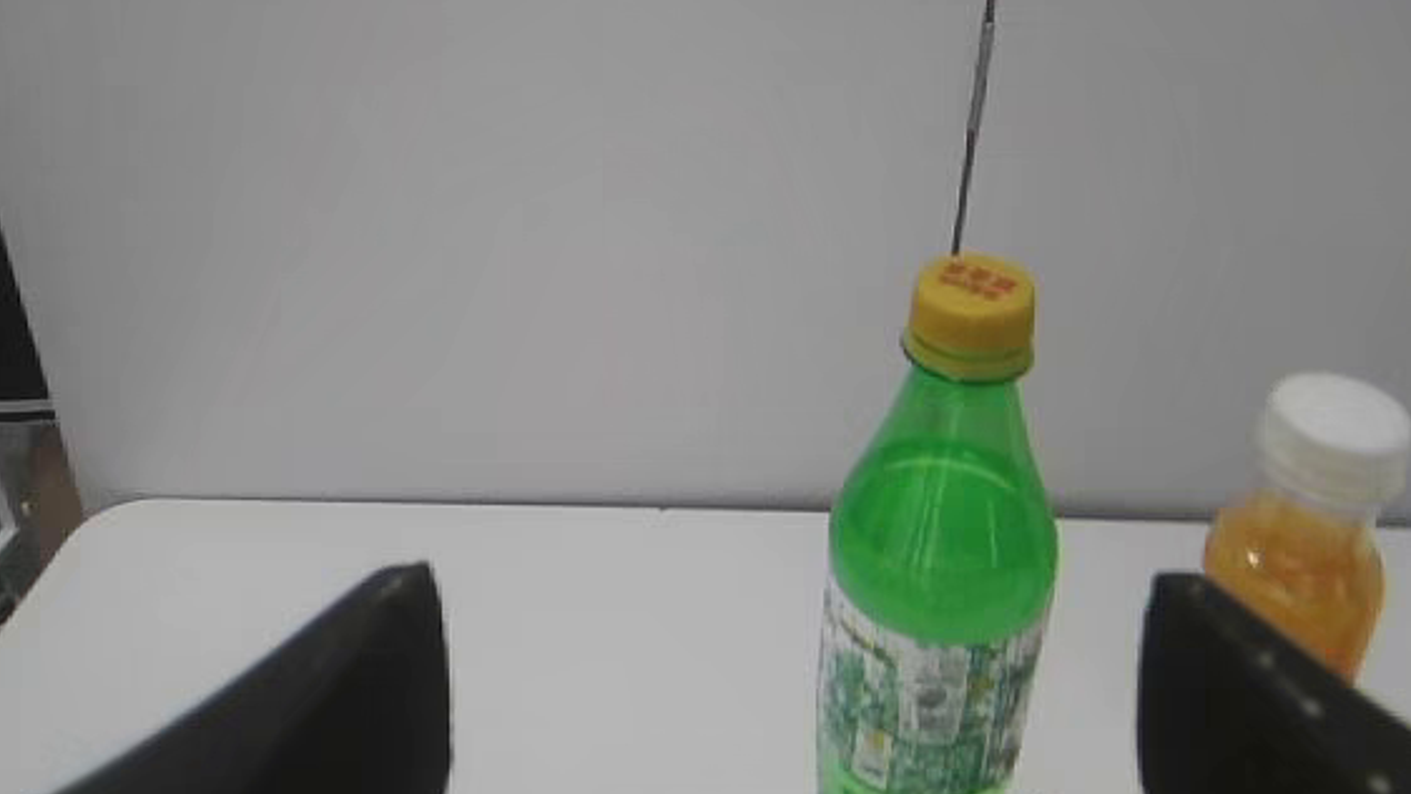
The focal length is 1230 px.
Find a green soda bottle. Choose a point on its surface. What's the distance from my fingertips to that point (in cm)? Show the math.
Where the fingertips would meet: pixel (793, 665), depth ≈ 12.0 cm
Green soda bottle: pixel (940, 619), depth ≈ 29.2 cm
Ahead = object depth - fingertip depth = 29.2 - 12.0 = 17.2 cm
Right of the fingertips ≈ 3.8 cm
Down from the fingertips ≈ 3.6 cm
Straight-line distance = √(ahead² + right² + down²) = √(17.2² + 3.8² + 3.6²) = 18.0 cm
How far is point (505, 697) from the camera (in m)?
0.500
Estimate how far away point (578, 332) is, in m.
0.568
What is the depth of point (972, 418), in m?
0.283
